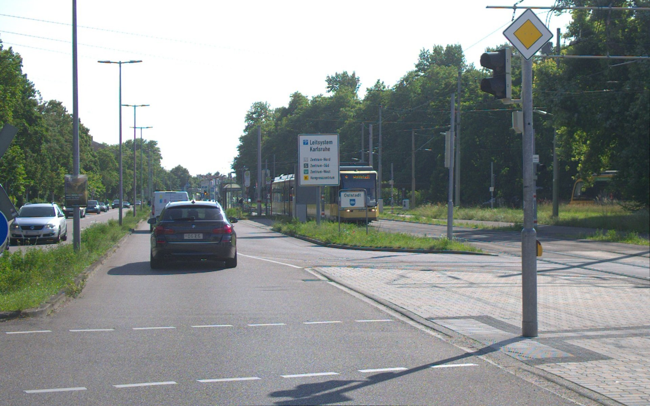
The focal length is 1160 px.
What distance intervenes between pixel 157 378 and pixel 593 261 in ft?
67.6

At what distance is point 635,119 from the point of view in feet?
194

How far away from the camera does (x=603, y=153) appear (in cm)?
6172

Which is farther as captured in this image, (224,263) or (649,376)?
(224,263)

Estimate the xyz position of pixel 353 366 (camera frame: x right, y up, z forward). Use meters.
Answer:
(0.28, -1.49, 10.36)

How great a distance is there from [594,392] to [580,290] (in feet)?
34.6

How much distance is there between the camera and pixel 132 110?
60976 mm

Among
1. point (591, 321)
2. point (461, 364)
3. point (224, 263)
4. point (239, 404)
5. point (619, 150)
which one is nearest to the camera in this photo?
point (239, 404)

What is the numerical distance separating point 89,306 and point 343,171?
3844cm

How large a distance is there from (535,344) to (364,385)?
127 inches

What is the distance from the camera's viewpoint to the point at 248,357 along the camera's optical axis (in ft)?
35.5

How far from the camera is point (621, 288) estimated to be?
19926 millimetres

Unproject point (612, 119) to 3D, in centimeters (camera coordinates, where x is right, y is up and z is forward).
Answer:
(1486, 403, 5953)

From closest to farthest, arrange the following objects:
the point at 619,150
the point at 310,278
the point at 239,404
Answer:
the point at 239,404
the point at 310,278
the point at 619,150

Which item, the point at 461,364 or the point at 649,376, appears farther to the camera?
the point at 461,364

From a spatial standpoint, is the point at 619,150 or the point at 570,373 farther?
the point at 619,150

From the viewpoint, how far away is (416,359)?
35.4ft

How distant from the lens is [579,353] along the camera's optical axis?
36.8 ft

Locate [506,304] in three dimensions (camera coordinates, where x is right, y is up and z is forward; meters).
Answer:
(2.63, -1.50, 16.53)

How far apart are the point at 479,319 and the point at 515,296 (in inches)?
143

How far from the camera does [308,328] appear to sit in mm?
13268

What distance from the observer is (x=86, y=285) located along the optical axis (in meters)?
17.9

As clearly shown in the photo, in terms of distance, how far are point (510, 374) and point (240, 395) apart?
255cm
